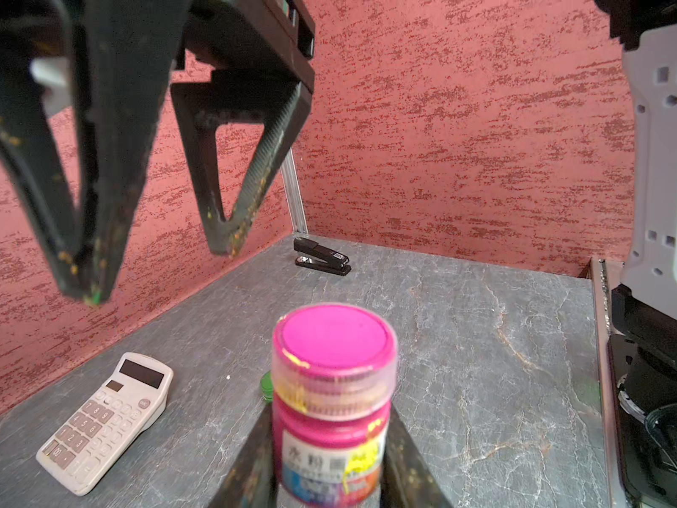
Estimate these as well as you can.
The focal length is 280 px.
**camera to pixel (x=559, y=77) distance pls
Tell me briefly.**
The camera is separated from pixel (x=559, y=77) by 0.473 m.

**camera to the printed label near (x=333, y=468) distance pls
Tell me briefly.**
The camera is separated from the printed label near (x=333, y=468) by 0.065 m.

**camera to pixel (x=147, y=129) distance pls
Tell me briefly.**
The camera is separated from pixel (x=147, y=129) by 0.060 m.

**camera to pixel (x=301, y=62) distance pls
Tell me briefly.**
The camera is separated from pixel (x=301, y=62) by 0.104 m.

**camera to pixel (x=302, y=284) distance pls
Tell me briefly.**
The camera is separated from pixel (x=302, y=284) by 0.621 m.

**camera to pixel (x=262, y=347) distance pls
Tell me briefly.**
The camera is separated from pixel (x=262, y=347) by 0.473 m.

